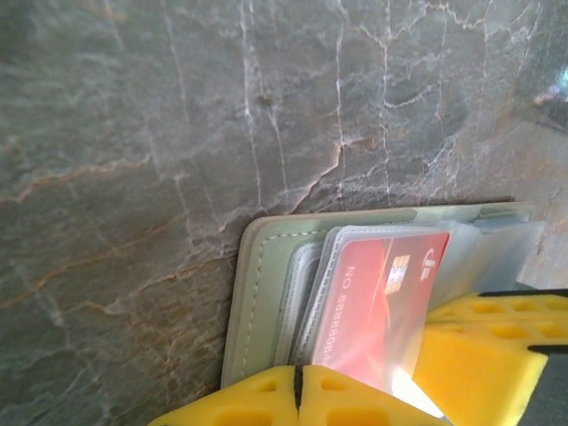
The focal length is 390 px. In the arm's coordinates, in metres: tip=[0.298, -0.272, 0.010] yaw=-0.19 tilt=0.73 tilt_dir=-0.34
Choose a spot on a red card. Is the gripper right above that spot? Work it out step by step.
Red card: at (376, 300)
Spot straight below the gripper: (276, 365)
Error right in the image ~ 0.029 m
Error up in the image ~ 0.011 m
Image right, in the arm's axes = (cos(yaw), sin(yaw)) = (cos(-0.19), sin(-0.19)) = (0.982, -0.189)
Image up, in the arm's axes = (-sin(yaw), cos(yaw)) = (0.189, 0.982)
Move = error right * image right + error up * image up = 0.029 * (0.982, -0.189) + 0.011 * (0.189, 0.982) = (0.031, 0.005) m
Goal = tip + move = (0.298, -0.272) + (0.031, 0.005) = (0.329, -0.267) m
Length of the move = sqrt(0.031**2 + 0.005**2) = 0.031 m
Lined up (within 0.02 m)? 0.031 >= 0.02, so no
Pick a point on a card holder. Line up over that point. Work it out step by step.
Card holder: at (268, 289)
Spot straight below the gripper: (276, 365)
Error right in the image ~ -0.002 m
Error up in the image ~ 0.027 m
Image right, in the arm's axes = (cos(yaw), sin(yaw)) = (cos(-0.19), sin(-0.19)) = (0.982, -0.189)
Image up, in the arm's axes = (-sin(yaw), cos(yaw)) = (0.189, 0.982)
Move = error right * image right + error up * image up = -0.002 * (0.982, -0.189) + 0.027 * (0.189, 0.982) = (0.003, 0.027) m
Goal = tip + move = (0.298, -0.272) + (0.003, 0.027) = (0.301, -0.245) m
Length of the move = sqrt(0.003**2 + 0.027**2) = 0.027 m
Lined up already (within 0.02 m)? 0.027 >= 0.02, so no
